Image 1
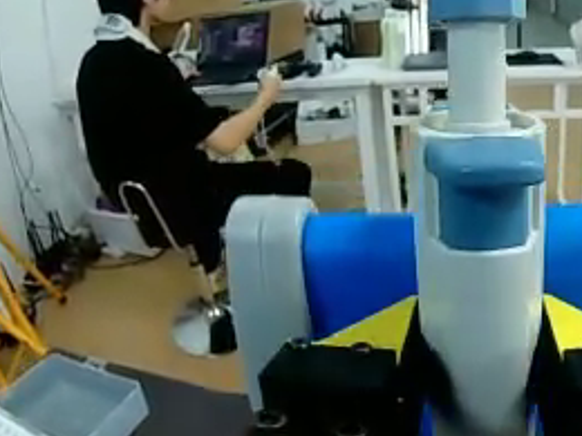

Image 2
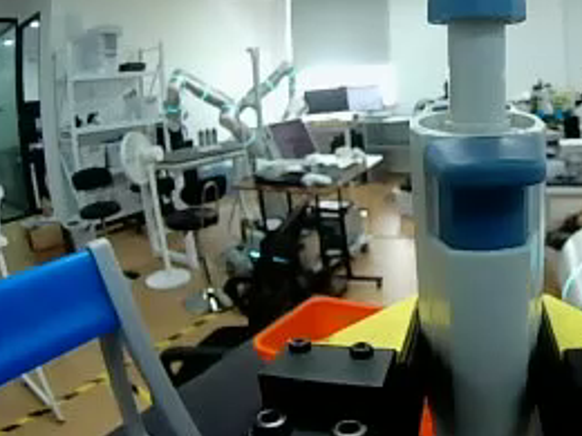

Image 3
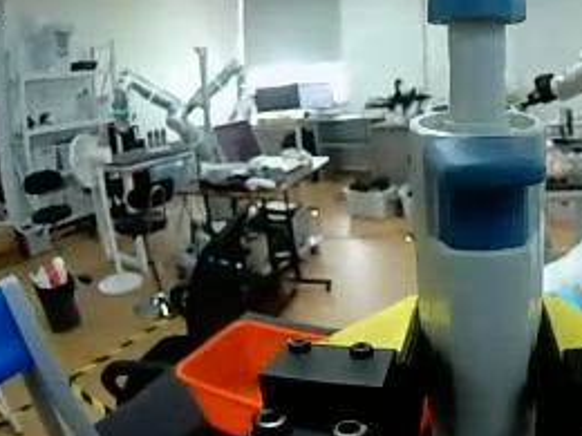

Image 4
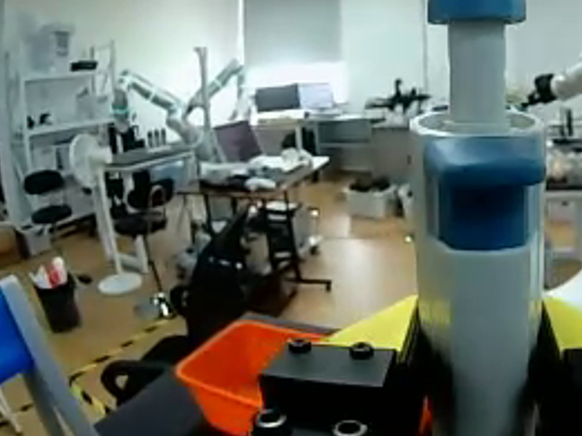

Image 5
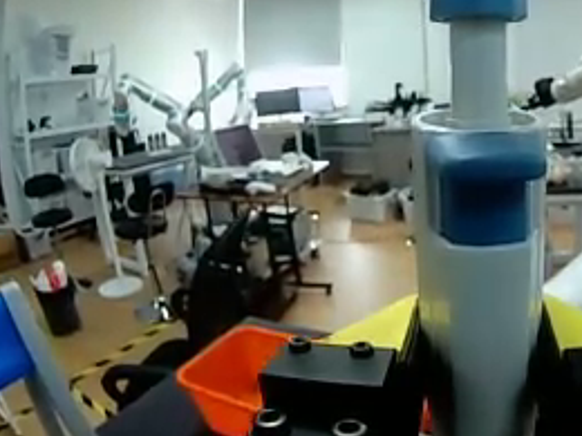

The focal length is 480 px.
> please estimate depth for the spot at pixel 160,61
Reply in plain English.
About 549 cm.
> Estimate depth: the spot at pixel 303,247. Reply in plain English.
Around 321 cm.
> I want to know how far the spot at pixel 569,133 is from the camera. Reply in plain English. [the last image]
Close to 217 cm.
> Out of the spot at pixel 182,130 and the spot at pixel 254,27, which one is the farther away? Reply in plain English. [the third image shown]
The spot at pixel 254,27 lies farther out.
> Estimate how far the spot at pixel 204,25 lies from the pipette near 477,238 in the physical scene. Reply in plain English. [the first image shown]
I'd say 212 cm.
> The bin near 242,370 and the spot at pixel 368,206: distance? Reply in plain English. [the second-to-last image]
approx 328 cm
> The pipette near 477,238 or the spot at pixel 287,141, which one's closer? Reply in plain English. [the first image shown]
Pretty sure it's the pipette near 477,238.
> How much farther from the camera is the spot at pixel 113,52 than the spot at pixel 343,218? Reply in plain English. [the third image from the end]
My estimate is 61 cm.
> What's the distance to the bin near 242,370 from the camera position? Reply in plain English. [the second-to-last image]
67 cm.
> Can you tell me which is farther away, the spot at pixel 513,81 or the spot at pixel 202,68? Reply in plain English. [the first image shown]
The spot at pixel 202,68 is more distant.
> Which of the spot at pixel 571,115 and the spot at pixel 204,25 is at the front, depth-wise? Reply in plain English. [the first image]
The spot at pixel 571,115 is closer.
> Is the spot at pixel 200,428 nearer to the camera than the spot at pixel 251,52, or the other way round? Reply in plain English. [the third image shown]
The spot at pixel 200,428 is closer to the camera.
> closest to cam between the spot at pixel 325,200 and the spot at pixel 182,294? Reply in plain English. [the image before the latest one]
The spot at pixel 182,294, I think.
